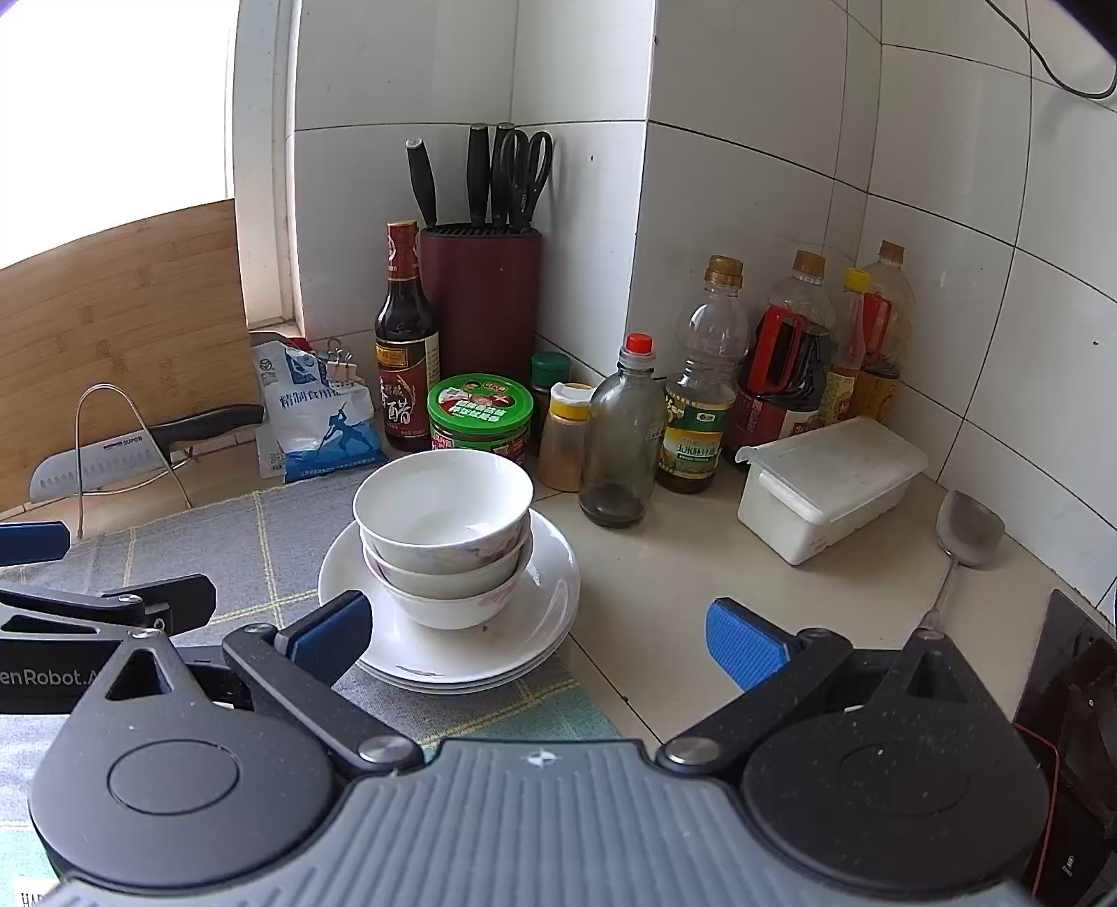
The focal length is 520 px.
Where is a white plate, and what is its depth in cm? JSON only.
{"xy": [405, 650], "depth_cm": 32.4}
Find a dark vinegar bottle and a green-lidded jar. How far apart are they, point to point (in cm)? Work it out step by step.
Dark vinegar bottle: pixel (405, 322), depth ~ 49.3 cm
Green-lidded jar: pixel (479, 411), depth ~ 48.7 cm
Gap across the image ~ 12.1 cm
Depth gap = 49.3 - 48.7 = 0.6 cm
Distance = sqrt(gap across the image**2 + depth gap**2) = sqrt(12.1**2 + 0.6**2) = 12.1 cm
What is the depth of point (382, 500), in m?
0.336
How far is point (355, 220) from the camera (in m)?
0.507
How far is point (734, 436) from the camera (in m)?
0.556
